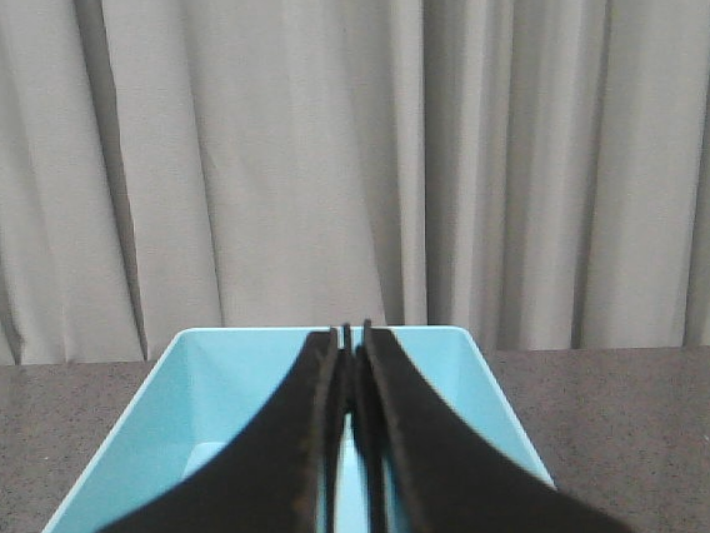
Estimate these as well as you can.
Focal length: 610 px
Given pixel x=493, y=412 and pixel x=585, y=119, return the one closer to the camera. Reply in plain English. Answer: Going with pixel x=493, y=412.
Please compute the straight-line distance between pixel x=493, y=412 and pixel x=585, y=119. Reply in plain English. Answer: Around 390 mm.
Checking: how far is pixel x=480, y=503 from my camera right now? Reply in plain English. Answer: I'd say 65 mm.
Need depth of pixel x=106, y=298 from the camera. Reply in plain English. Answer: Around 670 mm.
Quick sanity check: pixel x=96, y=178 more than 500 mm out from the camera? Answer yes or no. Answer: yes
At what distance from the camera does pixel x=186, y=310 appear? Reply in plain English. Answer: 682 mm, roughly.
